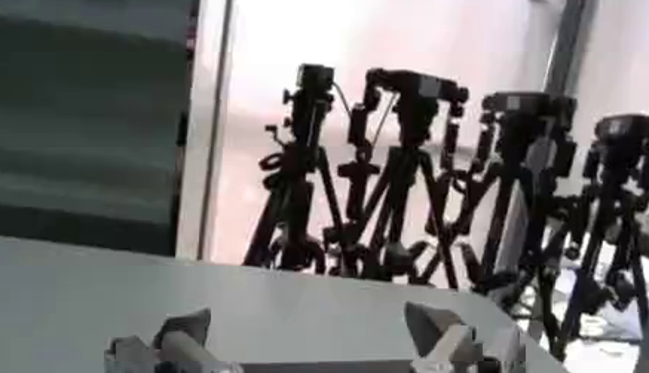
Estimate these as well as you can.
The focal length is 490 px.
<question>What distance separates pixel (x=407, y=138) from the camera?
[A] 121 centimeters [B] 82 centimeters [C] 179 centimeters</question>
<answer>A</answer>
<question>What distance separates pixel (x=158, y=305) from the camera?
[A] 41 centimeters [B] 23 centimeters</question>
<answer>A</answer>
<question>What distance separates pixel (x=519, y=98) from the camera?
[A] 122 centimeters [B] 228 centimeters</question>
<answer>A</answer>
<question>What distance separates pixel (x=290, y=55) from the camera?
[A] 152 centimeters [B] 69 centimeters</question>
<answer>A</answer>
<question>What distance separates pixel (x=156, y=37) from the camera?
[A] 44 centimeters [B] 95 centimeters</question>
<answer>B</answer>
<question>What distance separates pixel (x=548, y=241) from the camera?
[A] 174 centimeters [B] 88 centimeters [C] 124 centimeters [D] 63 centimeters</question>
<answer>C</answer>
